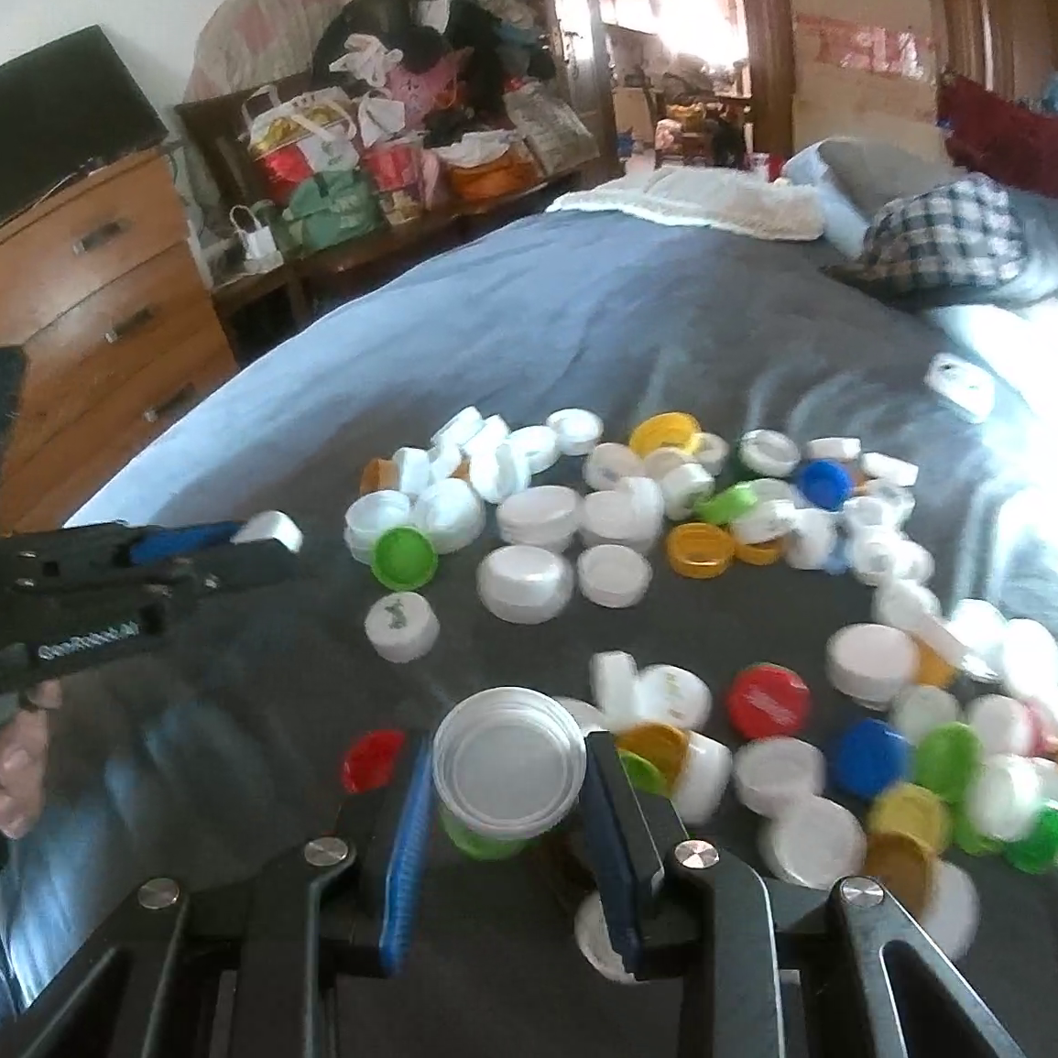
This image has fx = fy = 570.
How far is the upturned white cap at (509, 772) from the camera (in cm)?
12.4
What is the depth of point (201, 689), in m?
0.235
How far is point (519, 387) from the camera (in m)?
0.363
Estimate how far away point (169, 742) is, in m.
0.217
